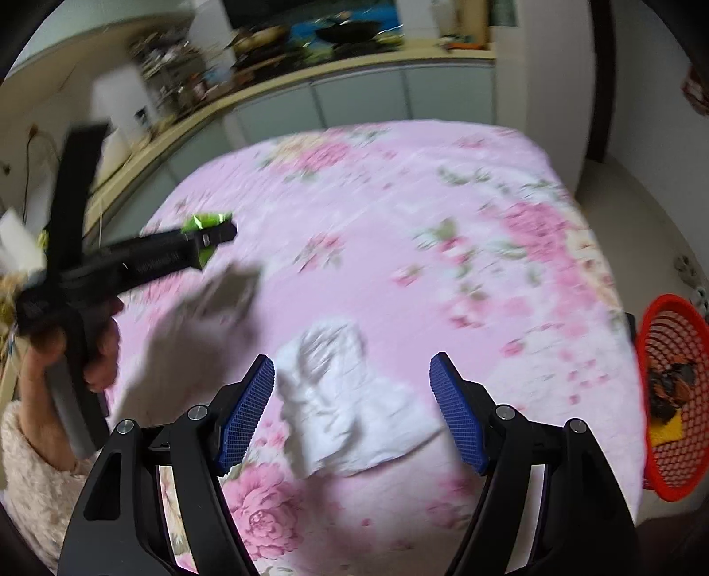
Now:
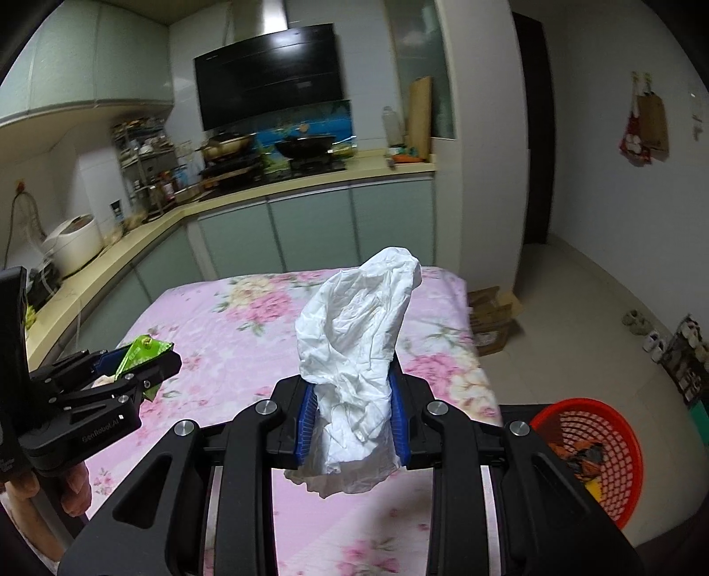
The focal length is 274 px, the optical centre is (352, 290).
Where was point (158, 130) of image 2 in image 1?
[181, 39]
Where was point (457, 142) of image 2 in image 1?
[519, 29]
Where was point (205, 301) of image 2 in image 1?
[243, 164]
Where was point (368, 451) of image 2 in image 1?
moved
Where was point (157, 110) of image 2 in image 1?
[177, 22]
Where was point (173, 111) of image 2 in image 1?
[196, 19]
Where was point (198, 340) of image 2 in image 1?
[234, 199]
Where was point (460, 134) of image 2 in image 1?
[522, 20]
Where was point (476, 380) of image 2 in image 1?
[591, 241]
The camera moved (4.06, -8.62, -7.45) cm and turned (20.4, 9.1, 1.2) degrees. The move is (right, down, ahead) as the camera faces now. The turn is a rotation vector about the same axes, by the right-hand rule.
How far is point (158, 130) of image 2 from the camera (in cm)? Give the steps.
Same point in image 1: (181, 39)
Lens distortion: too large to triangulate
Depth ≈ 114.5 cm
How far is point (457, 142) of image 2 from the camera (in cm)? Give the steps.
Same point in image 1: (519, 29)
Lens distortion: too large to triangulate
Depth ≈ 81.7 cm
